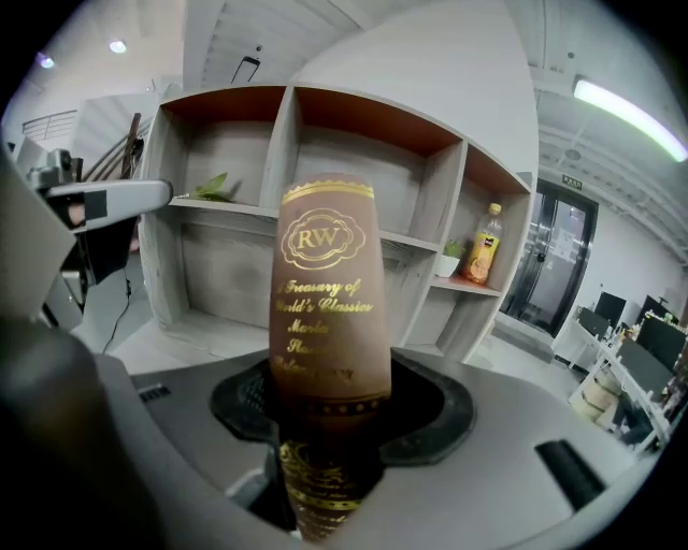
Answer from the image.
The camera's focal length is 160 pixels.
Looking through the camera, the spot at (290, 289) is about 6 centimetres away.
The distance between the lens and the spot at (417, 222) is 34 centimetres.
Taking depth into account, the spot at (206, 312) and the spot at (290, 289) are 54 centimetres apart.
In terms of distance to the camera, between the spot at (213, 186) and the spot at (291, 227) the larger belongs to the spot at (213, 186).
The straight-line distance between the spot at (470, 220) and the spot at (440, 362) is 47 centimetres.
Looking at the spot at (206, 312) and the spot at (440, 362), the camera sits closer to the spot at (440, 362).
